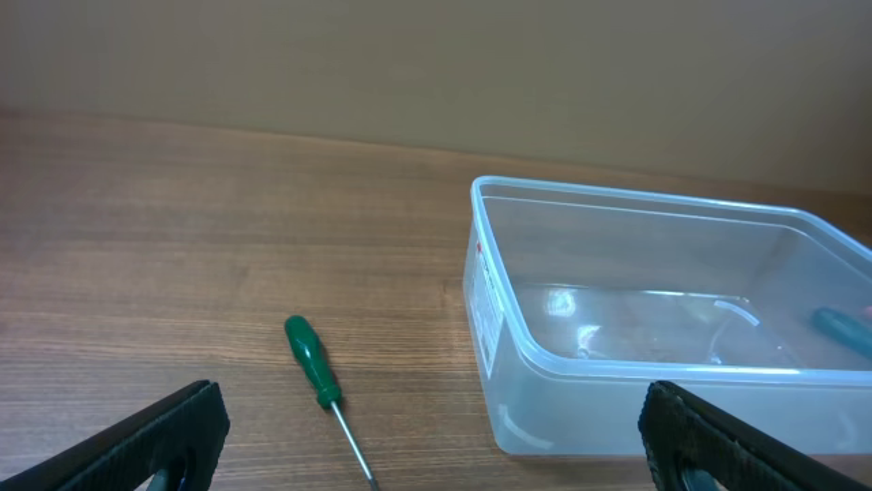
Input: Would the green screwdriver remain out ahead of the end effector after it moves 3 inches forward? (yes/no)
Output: yes
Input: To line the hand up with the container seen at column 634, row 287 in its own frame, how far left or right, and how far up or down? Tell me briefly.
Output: Move 7.0 inches to the right and 5.4 inches down.
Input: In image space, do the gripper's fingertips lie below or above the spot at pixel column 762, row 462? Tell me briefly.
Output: The gripper's fingertips appear above the spot at pixel column 762, row 462 in the shot.
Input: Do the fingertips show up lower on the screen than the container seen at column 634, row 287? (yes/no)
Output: Yes.
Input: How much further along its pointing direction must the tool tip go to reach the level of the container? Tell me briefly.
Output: 10.8 inches or so.
